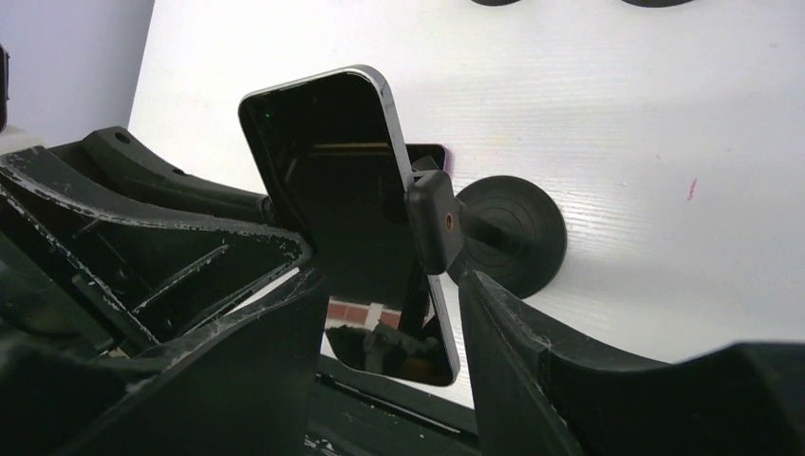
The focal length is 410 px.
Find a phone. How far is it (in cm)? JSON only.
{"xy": [320, 123], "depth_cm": 15.3}
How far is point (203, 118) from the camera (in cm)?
59.2
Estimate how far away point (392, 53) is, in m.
0.449
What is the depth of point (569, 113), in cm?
35.5
